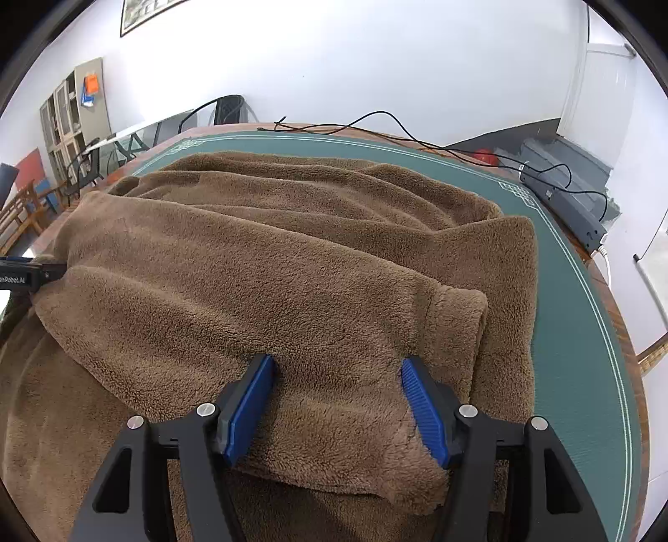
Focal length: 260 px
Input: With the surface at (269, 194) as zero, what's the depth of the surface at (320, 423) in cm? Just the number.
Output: -13.5
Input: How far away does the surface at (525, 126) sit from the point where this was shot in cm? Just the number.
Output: 130.9
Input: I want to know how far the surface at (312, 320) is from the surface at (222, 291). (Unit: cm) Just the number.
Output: 4.9
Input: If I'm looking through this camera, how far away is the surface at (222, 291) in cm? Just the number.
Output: 12.0
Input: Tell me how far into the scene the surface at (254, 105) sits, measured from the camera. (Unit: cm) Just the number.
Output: 155.1
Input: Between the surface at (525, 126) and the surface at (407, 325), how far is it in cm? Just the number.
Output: 230.3
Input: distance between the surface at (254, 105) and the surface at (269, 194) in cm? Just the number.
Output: 199.2
